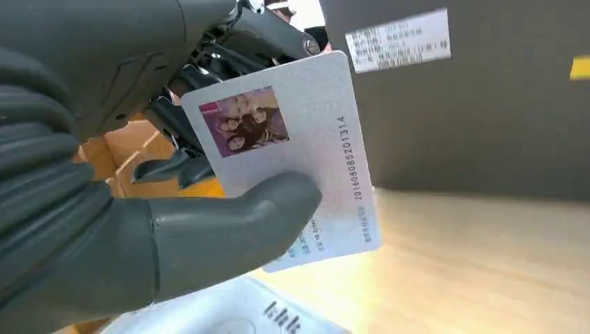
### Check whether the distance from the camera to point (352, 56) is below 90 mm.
no

